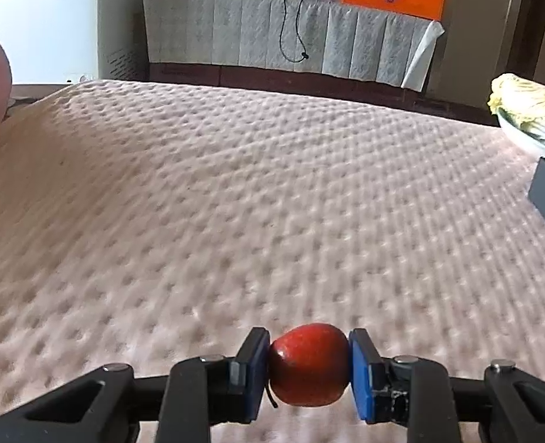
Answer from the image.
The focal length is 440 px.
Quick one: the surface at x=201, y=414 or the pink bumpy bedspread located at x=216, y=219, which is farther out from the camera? The pink bumpy bedspread located at x=216, y=219.
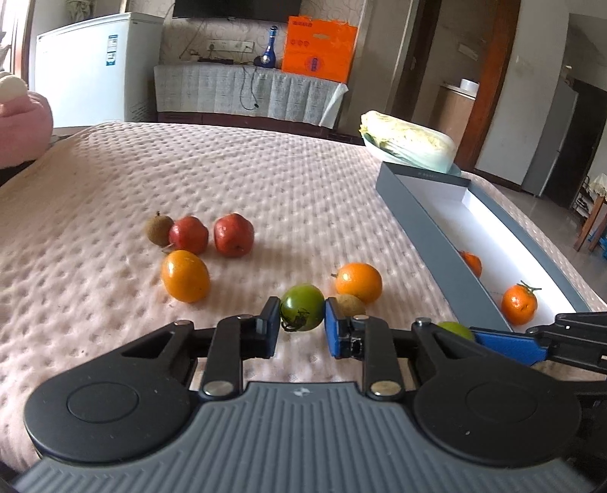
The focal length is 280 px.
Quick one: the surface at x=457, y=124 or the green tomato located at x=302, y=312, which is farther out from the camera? The surface at x=457, y=124.
